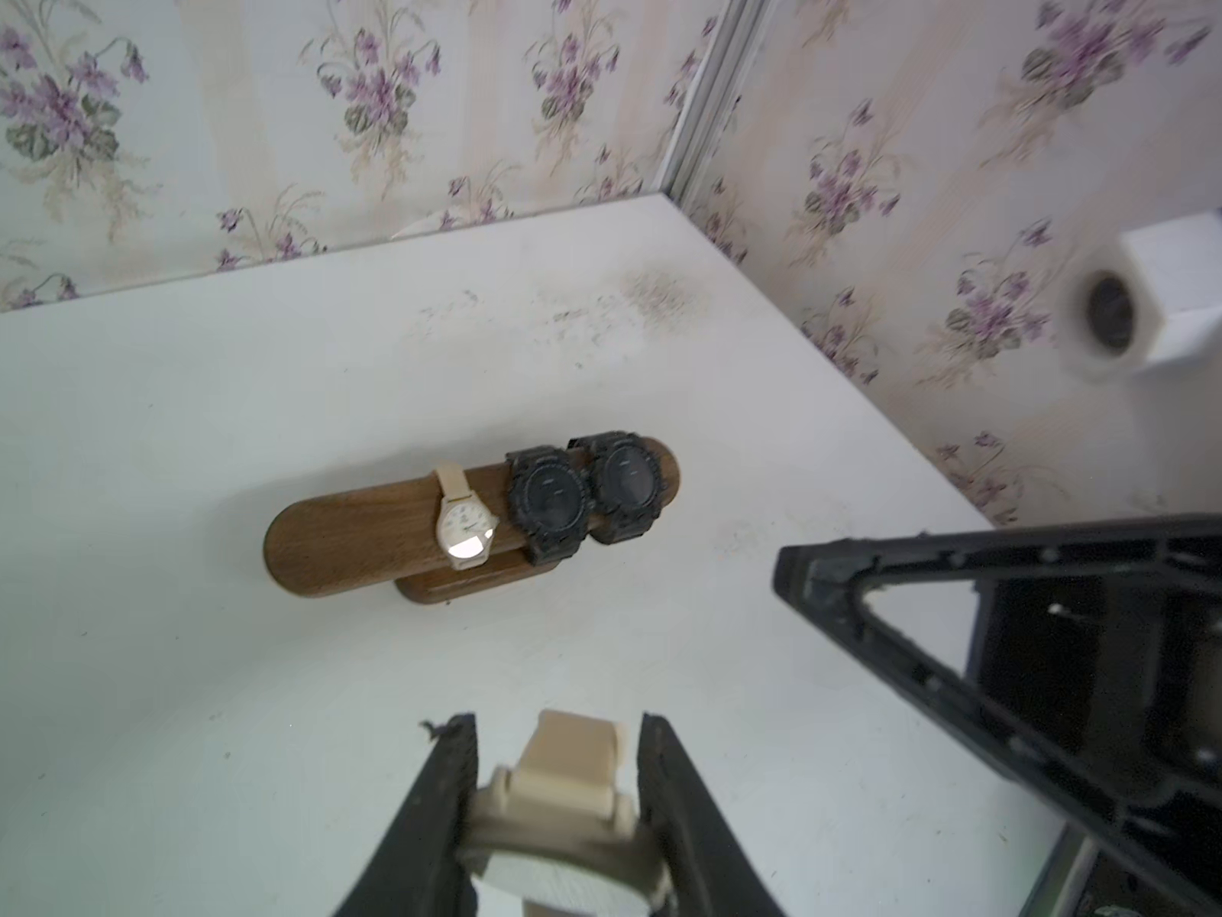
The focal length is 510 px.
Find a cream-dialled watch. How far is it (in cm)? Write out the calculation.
Position in the image: (465, 520)
Opposite edges: (439, 516), (494, 515)
Span in pixels = sqrt((494 - 439)^2 + (516 - 515)^2) = 55 px
Actual span: about 3.0 cm
Depth = focal length * actual span / span in pixels = 510 * 3.0 / 55 = 27.8 cm
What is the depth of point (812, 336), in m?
0.696
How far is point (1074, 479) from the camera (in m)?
0.520
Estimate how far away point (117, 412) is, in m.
0.372
